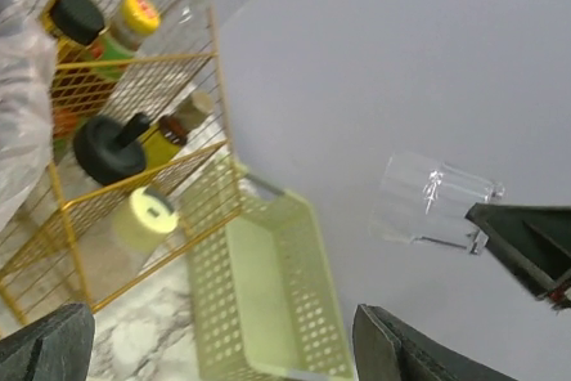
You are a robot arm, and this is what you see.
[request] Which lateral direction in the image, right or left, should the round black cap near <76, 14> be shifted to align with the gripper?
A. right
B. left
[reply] A. right
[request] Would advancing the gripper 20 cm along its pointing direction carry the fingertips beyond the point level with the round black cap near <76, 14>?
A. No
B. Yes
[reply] A. No
